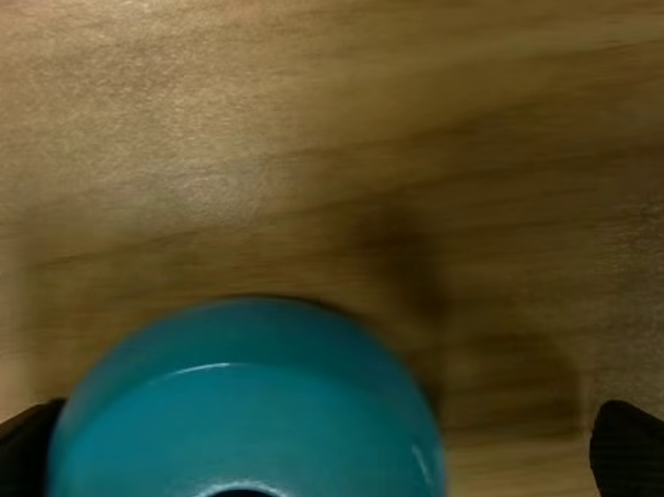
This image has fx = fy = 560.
Work out how far point (251, 316) is from the camera's viewpoint. Give it in centimetres. Answer: 8.1 centimetres
How far away from the viewer does point (288, 366) sit, in centimetres? Answer: 7.3 centimetres
Straight-line distance, point (540, 110) to point (251, 316), in centimetres? Answer: 5.2 centimetres
Point (175, 248) — depth, in centimetres? Answer: 8.5 centimetres
Depth of point (261, 329) from the viewer, in centimetres? Answer: 7.8 centimetres
What is the depth value of point (540, 110), in centimetres? Answer: 8.1 centimetres
